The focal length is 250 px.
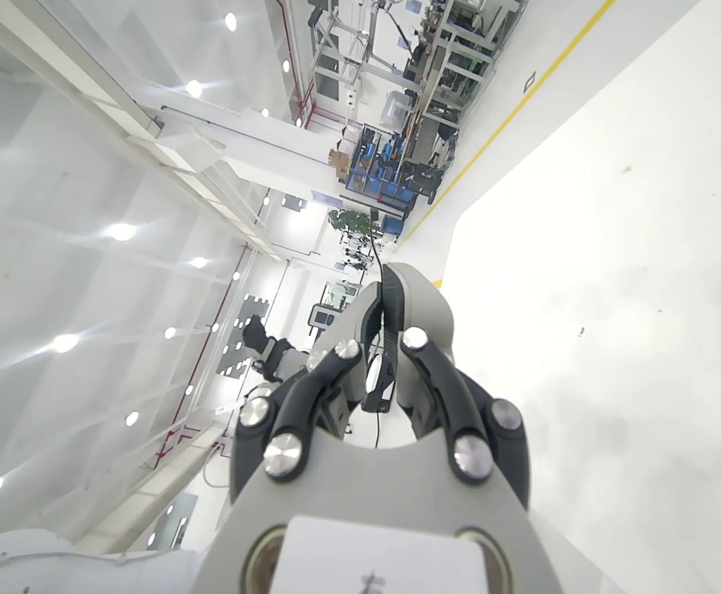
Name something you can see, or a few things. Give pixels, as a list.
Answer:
- thin black zip tie (379,259)

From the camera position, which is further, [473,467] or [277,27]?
[277,27]

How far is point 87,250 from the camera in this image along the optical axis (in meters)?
3.711

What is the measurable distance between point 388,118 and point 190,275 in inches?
213.65

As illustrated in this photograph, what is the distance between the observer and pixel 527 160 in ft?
1.677

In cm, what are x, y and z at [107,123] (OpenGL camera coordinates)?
(-394.4, 222.6, -360.1)

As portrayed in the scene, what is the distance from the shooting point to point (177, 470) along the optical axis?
5.798 metres

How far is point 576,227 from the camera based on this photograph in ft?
1.138

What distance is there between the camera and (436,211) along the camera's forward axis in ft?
12.114

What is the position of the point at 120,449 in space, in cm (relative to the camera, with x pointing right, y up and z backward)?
(-524.5, -344.4, -501.6)

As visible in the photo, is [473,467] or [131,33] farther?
[131,33]

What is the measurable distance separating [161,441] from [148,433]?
2.105 ft

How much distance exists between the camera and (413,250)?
430.1 cm

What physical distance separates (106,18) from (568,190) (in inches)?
224.68

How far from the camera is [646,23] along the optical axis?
3.847ft

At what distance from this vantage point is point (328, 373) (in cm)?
8.2

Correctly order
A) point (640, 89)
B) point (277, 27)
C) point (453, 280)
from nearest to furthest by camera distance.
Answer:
point (640, 89) → point (453, 280) → point (277, 27)

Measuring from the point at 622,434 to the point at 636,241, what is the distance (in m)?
0.192
